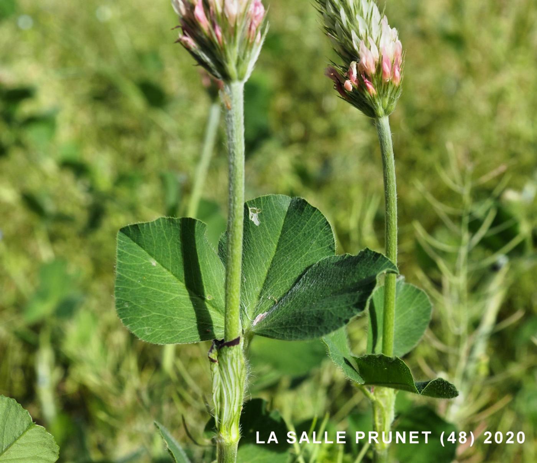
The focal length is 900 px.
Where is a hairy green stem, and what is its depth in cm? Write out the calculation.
Pixel: (389, 317)
Edge pixels: (383, 462), (386, 115)
Span in the image = √((386 − 383)² + (462 − 115)²) = 347 px
True span ≈ 6.6 cm
Depth = focal length × true span ÷ span in the image = 900 × 6.6 ÷ 347 = 17.1 cm
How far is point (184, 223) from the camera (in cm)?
17.6
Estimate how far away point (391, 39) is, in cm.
16.4
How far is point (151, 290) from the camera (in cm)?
17.7
